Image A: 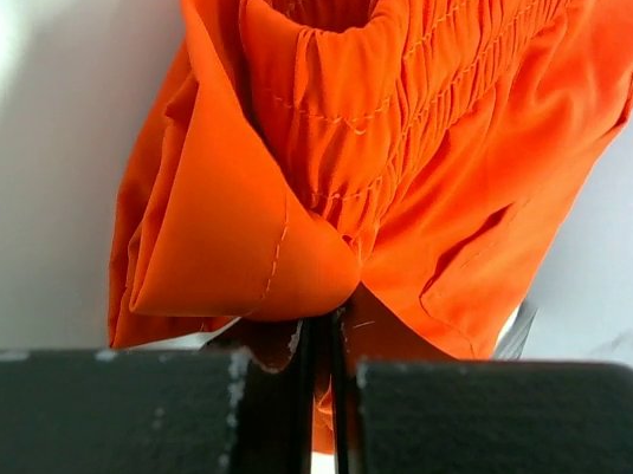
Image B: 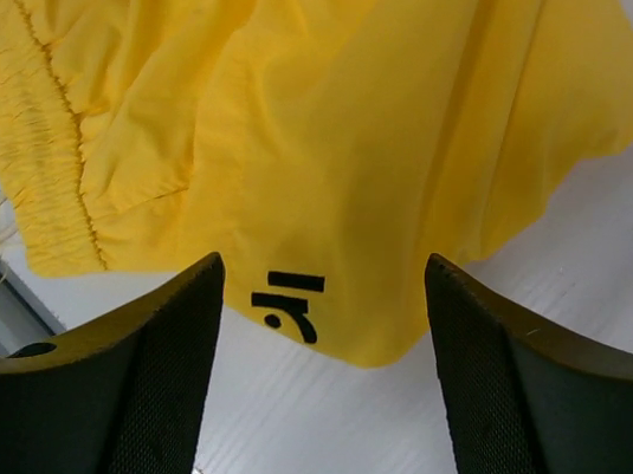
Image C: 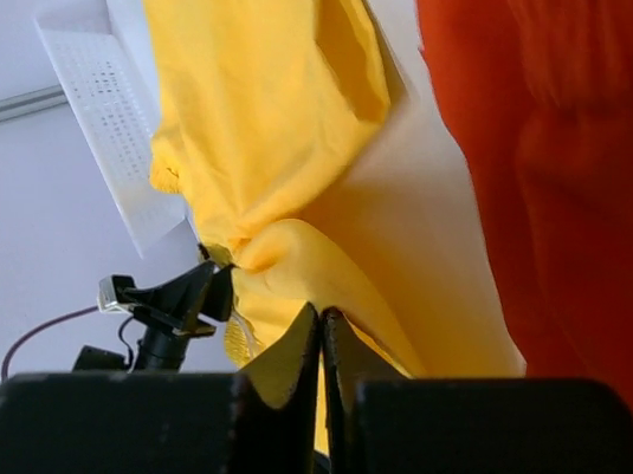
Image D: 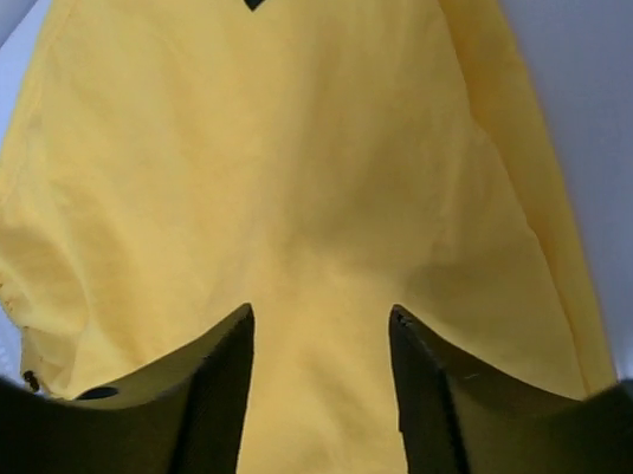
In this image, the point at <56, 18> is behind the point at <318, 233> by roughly 6.7 centimeters.
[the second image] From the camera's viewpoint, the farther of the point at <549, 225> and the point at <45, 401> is the point at <549, 225>.
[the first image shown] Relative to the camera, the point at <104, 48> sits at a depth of 9.8 centimeters.
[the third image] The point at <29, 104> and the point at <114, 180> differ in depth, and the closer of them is the point at <114, 180>.
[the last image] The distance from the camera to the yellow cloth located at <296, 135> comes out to 15.4 centimeters.
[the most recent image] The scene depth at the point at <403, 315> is 12.6 centimeters.
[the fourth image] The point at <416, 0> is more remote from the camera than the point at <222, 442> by 2.3 centimeters.
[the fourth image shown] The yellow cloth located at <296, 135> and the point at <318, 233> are 3.4 centimeters apart.
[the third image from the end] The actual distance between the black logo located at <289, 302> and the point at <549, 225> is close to 11.4 centimeters.
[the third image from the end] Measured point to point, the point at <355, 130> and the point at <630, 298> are 12.8 centimeters apart.
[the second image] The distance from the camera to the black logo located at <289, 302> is 20.0 centimeters.
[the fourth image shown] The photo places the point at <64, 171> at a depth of 27.3 centimeters.
